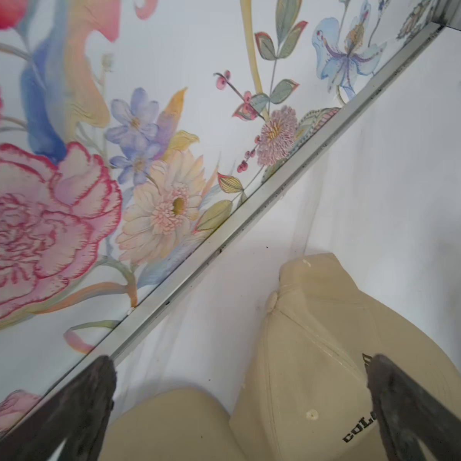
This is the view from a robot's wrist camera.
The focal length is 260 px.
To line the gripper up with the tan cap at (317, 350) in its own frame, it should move 5.1 cm right and 6.5 cm down.
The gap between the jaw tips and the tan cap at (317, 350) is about 10.2 cm.
